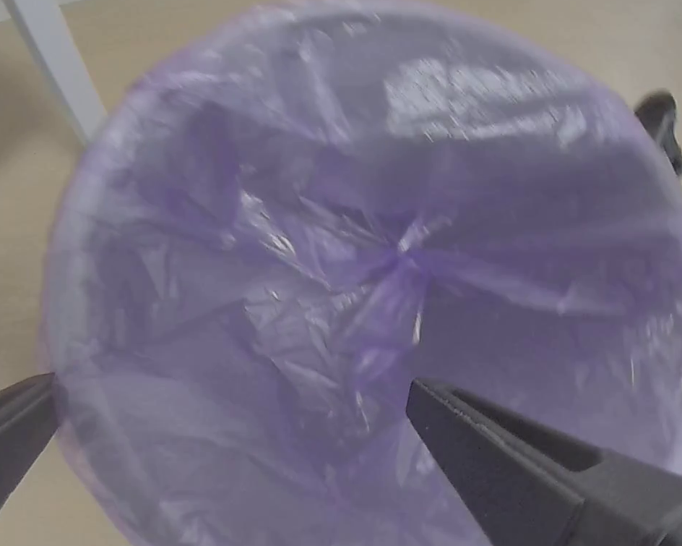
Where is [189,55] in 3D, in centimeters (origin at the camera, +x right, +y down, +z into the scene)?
(-5.3, -8.0, 11.4)

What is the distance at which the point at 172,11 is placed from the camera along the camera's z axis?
46.9cm

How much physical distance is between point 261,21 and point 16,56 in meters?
0.604

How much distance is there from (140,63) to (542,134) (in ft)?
1.655

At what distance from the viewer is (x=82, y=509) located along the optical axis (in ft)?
0.790

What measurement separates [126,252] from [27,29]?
17.5 centimetres

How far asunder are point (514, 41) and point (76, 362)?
0.210 metres

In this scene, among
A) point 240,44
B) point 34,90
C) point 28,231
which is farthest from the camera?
point 34,90

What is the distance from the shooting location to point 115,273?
10.0 cm

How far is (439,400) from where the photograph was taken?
0.092m

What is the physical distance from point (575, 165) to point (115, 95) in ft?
1.631

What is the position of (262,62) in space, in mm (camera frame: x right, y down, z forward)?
(-29, -85, 135)

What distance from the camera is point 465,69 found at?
0.164 meters

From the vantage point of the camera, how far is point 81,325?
8.1 centimetres

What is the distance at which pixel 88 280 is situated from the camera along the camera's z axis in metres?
0.087

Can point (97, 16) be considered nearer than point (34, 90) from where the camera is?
No

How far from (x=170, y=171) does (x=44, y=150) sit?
382 millimetres

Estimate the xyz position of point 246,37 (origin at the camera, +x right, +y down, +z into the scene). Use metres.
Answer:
(-0.033, -0.092, 0.125)

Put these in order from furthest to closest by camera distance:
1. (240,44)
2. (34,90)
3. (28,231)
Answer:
(34,90) → (28,231) → (240,44)

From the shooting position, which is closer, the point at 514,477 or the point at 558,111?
the point at 514,477

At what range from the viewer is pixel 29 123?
0.350 meters

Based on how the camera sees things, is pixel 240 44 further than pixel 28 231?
No

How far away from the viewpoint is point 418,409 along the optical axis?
0.102 m
